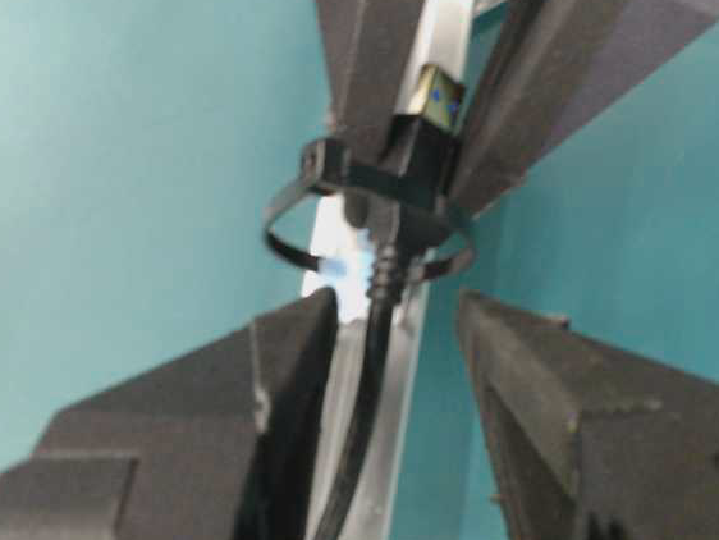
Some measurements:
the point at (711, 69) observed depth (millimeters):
257
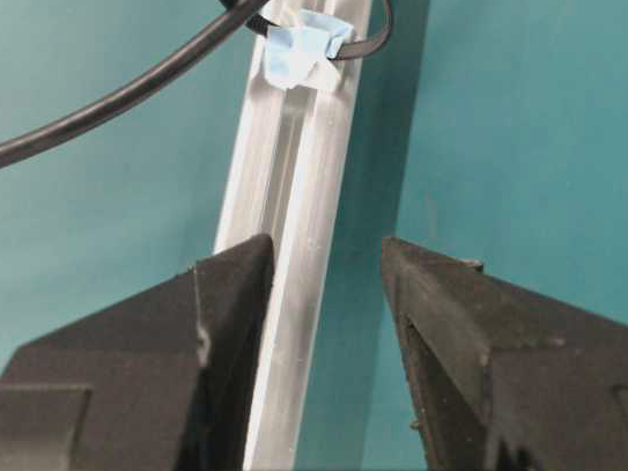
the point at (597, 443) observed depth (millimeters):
67
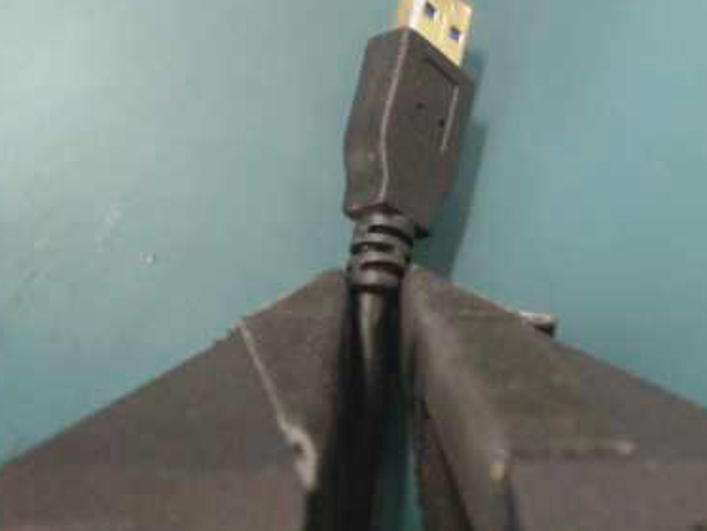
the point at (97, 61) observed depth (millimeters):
161
